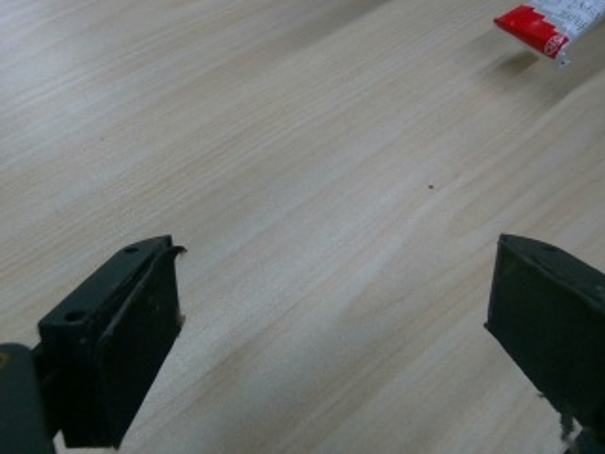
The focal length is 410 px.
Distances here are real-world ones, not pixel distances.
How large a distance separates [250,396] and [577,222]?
0.435 ft

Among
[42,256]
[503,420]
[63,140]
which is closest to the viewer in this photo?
[503,420]

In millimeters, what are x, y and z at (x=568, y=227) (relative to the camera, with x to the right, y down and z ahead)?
(98, 0, 151)

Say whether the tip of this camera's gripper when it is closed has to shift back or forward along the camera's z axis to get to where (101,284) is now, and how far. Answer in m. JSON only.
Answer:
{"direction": "back", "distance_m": 0.041}

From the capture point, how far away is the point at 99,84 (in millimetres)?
179

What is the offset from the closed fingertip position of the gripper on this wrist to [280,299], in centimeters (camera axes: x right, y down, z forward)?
(-1.7, 1.6, 2.2)

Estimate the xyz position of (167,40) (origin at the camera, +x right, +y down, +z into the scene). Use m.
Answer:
(-0.064, -0.088, 0.194)

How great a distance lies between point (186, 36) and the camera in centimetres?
19.5

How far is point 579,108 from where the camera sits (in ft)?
0.588

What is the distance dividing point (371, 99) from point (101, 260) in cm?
12.6

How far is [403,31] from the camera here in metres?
0.201

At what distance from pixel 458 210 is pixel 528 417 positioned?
71 millimetres

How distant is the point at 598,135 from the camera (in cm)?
17.2

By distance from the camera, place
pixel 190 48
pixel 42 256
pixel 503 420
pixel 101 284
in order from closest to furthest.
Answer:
pixel 101 284 → pixel 503 420 → pixel 42 256 → pixel 190 48

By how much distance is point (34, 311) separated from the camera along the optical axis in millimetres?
131

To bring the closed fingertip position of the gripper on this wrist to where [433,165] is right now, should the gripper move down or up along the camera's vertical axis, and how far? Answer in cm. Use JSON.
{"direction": "up", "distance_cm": 3.2}

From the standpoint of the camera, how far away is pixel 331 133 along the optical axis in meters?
0.170

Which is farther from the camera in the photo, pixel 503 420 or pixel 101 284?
pixel 503 420

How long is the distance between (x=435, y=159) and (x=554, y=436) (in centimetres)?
10.1

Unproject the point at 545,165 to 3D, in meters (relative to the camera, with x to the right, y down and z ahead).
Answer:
(0.098, -0.025, 0.164)

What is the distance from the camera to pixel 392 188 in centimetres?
15.8

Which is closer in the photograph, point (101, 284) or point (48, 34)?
point (101, 284)

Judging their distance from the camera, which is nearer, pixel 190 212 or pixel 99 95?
pixel 190 212

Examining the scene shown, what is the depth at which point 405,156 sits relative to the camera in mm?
165

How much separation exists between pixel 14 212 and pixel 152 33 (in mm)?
105

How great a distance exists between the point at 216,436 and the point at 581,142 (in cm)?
17.8

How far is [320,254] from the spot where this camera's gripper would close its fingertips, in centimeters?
3.0
